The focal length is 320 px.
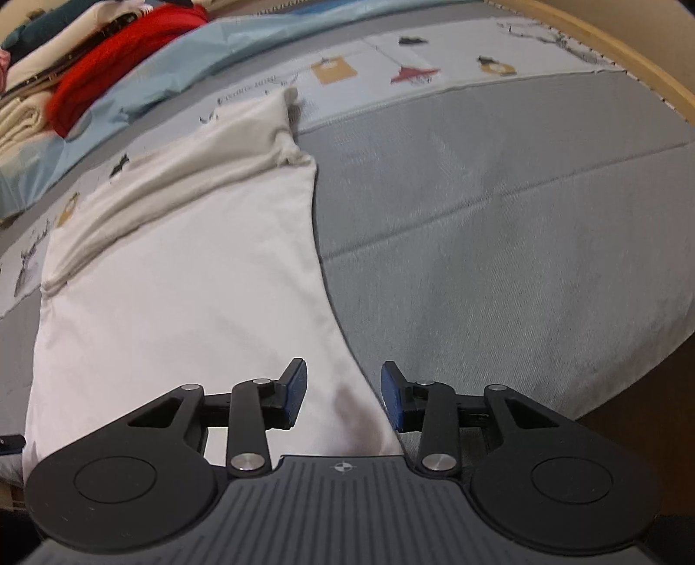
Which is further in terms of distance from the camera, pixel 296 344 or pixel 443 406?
pixel 296 344

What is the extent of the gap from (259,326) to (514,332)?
181mm

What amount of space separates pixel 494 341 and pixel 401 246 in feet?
0.33

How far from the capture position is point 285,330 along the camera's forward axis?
0.755ft

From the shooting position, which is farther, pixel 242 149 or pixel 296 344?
pixel 242 149

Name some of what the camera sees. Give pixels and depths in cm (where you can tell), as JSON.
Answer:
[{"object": "light blue sheet", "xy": [183, 57], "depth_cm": 58.3}, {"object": "white cloth", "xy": [174, 283], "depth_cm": 28.5}, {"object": "wooden bed rail", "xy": [608, 48]}, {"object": "red blanket", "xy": [117, 61], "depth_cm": 54.5}]

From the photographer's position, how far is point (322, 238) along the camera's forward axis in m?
0.27

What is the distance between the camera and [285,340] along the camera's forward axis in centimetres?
22.6

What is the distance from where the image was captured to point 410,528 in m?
0.04

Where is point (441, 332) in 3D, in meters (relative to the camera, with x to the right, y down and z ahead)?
(0.063, 0.026, 0.206)

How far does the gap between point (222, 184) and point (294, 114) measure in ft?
0.49

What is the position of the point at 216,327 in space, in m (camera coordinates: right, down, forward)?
(-0.103, 0.028, 0.247)

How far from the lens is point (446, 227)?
9.61 inches

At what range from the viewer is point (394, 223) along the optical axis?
0.846 feet

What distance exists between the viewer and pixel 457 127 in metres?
0.30

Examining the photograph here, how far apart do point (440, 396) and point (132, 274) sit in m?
0.35

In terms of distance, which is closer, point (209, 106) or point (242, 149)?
point (242, 149)

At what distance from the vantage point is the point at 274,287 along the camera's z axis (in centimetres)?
25.2
